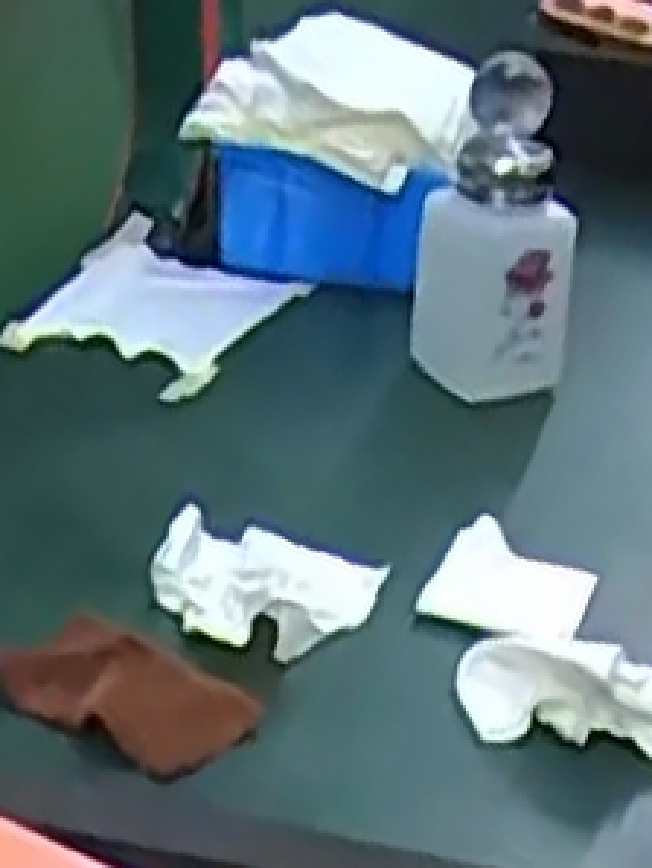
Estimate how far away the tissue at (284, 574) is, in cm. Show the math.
Opposite edges: (153, 555), (363, 623)
Physical span ~ 7.5 cm
Apparent span = sqrt((363 - 153)**2 + (623 - 555)**2) = 221 px
Focal length ~ 1840 px
Depth = focal length * physical span / apparent span = 1840 * 7.5 / 221 = 62.4 cm
